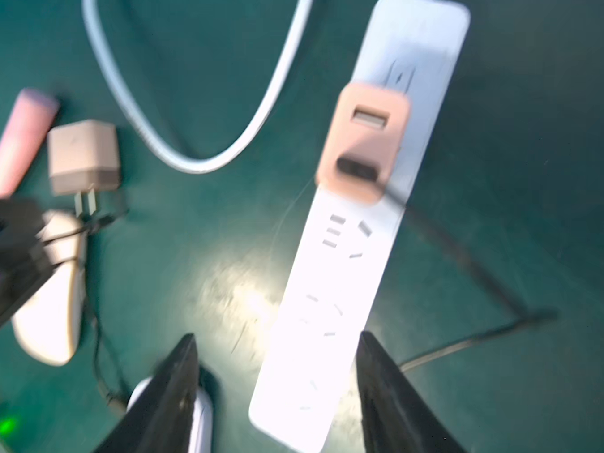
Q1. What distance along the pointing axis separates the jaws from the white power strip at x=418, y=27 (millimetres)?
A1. About 100 mm, forward only.

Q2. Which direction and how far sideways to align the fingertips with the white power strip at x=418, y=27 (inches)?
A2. Looks like 2.6 in to the right.

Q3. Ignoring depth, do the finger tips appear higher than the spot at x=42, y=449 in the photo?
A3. Yes.

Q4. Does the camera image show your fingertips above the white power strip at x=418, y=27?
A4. No.

